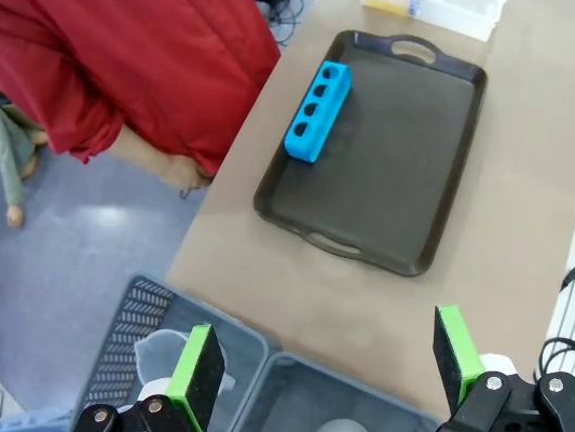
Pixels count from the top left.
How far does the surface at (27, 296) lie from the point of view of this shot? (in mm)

1791 mm

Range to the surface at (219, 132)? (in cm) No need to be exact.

75 cm

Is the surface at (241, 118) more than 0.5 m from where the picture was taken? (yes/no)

yes

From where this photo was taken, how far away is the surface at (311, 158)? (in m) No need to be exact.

0.61 m

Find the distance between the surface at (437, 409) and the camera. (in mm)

488 mm

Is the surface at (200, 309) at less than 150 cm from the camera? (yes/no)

yes

